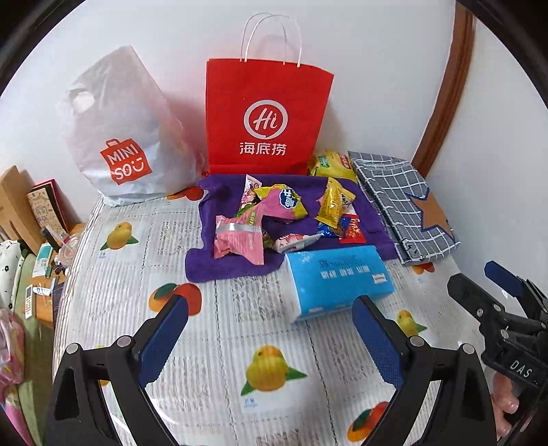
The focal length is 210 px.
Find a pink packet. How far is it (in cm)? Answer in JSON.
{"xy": [238, 236], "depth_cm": 26.2}
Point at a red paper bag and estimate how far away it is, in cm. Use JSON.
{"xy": [265, 109], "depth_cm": 33.7}
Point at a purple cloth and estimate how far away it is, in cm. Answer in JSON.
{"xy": [225, 189], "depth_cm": 40.7}
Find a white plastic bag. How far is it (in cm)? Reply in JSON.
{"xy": [124, 138], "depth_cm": 26.3}
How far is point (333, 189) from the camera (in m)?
0.361
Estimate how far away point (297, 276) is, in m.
0.264
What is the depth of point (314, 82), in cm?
29.8
